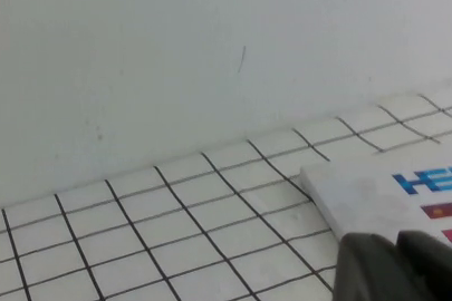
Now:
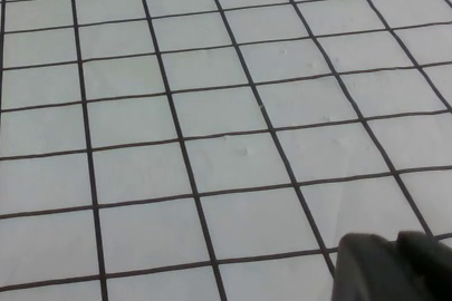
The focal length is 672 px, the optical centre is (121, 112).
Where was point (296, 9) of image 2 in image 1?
[169, 284]
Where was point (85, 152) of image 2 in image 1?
out of view
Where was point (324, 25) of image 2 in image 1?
[195, 298]
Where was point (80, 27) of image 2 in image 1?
out of view
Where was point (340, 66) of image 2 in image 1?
out of view
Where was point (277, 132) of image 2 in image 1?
out of view
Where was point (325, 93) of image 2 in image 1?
out of view
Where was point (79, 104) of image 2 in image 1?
out of view
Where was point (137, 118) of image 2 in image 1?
out of view
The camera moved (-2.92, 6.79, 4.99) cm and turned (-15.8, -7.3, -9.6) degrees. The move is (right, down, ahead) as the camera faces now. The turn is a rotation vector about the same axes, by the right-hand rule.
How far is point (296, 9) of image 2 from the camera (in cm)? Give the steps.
Match in image 1: (169, 284)
Lens distortion: small
Corrected for the turn = (169, 284) rotated by (15.8, 7.3, 9.6) degrees = (240, 109)
Disparity in y = 109 - 9 = 100 px
Pixels from centre = 109 - 112 = -3 px
Depth = (focal length · move down - pixels from centre · move ahead) / disparity = (672 · 6.79 - (-3) · 4.99) / 100 = (4562.88 - (-14.97)) / 100 = 4577.85 / 100 = 45.8 cm
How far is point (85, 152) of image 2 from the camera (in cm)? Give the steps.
Match in image 1: out of view, so can't triangulate
Depth ≈ 36.7 cm
